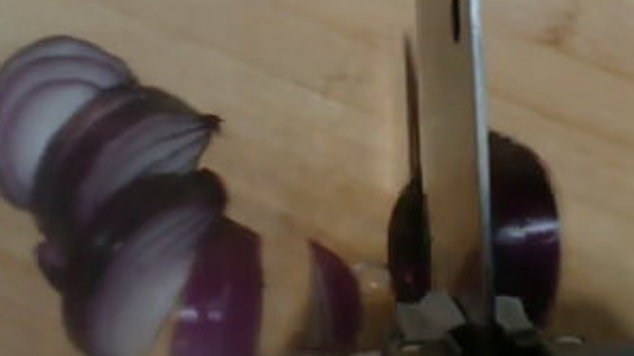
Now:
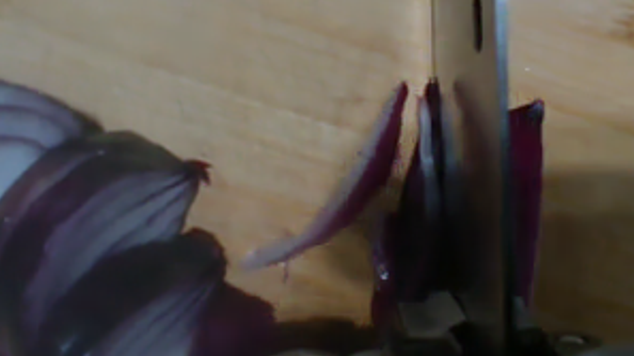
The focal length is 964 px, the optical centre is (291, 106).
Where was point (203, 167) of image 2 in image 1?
[217, 121]
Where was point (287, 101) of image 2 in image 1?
[288, 74]
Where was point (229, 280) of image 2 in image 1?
[227, 214]
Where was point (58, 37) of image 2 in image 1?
[114, 11]
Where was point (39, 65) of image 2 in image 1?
[97, 31]
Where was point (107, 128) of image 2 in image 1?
[144, 84]
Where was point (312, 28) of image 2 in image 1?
[312, 19]
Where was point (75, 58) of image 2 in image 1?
[126, 28]
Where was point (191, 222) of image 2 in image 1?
[202, 164]
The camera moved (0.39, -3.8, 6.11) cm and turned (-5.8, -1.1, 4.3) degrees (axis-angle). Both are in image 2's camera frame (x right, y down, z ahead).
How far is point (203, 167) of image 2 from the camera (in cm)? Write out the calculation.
In image 1: (217, 121)
Lens distortion: small
With the camera's turn undone = (217, 121) rotated by (5.8, 1.1, -4.3) degrees = (233, 28)
Parallax in y = 28 - 167 = -139 px
Pixels from centre = 28 - 106 = -78 px
Depth = (focal length * move down - pixels from centre * move ahead) / parallax = (964 * (-3.8) - (-78) * 6.11) / (-139) = (-3663.2 - (-476.58)) / (-139) = -3186.62 / (-139) = 22.9 cm
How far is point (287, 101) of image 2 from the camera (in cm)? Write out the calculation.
In image 1: (288, 74)
Lens distortion: small
With the camera's turn undone = (288, 74) rotated by (5.8, 1.1, -4.3) degrees = (300, -25)
Parallax in y = -25 - 101 = -126 px
Pixels from centre = -25 - 106 = -131 px
Depth = (focal length * move down - pixels from centre * move ahead) / parallax = (964 * (-3.8) - (-131) * 6.11) / (-126) = (-3663.2 - (-800.41)) / (-126) = -2862.79 / (-126) = 22.7 cm
